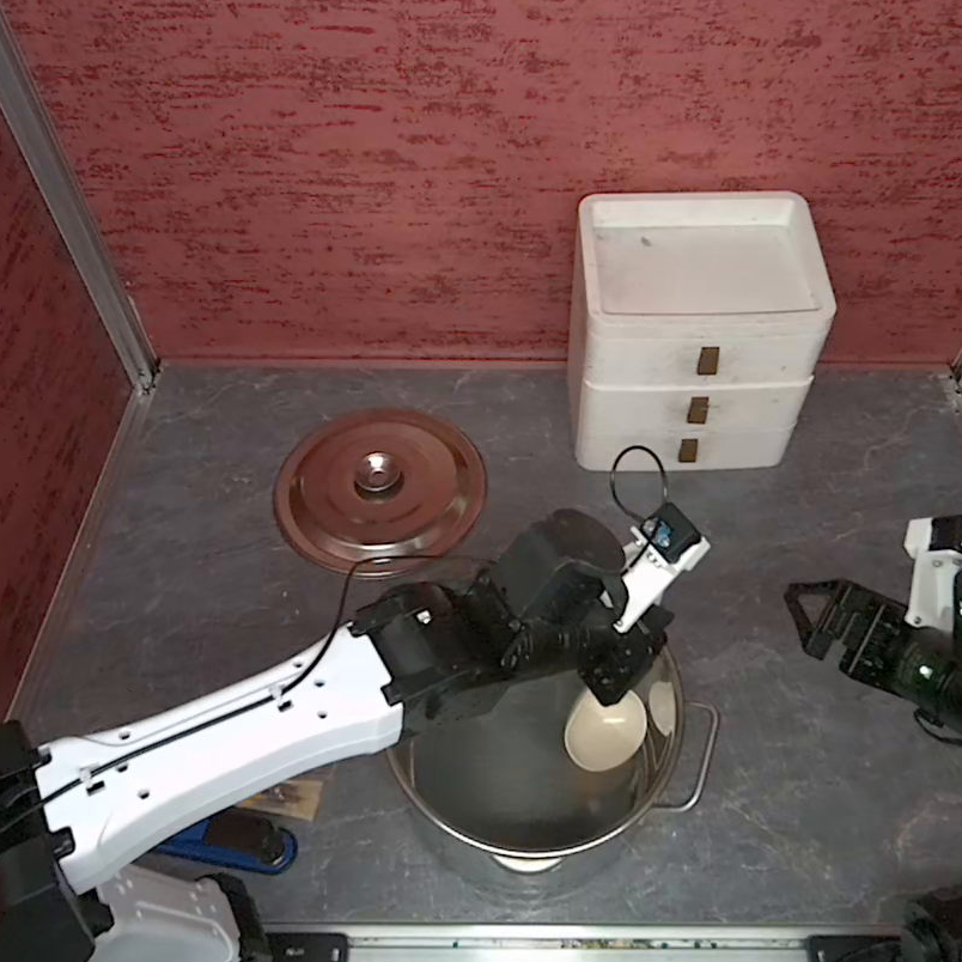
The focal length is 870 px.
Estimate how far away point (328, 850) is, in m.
0.828
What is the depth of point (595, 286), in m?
0.959
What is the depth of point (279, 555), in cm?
103.6
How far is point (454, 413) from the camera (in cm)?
118.5
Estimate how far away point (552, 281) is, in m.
1.152
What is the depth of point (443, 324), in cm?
121.7
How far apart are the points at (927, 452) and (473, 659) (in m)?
0.867
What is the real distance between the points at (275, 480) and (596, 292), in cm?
47.2
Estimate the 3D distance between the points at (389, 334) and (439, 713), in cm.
80.6
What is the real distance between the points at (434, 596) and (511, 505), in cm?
53.5
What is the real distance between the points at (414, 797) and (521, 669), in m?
0.209
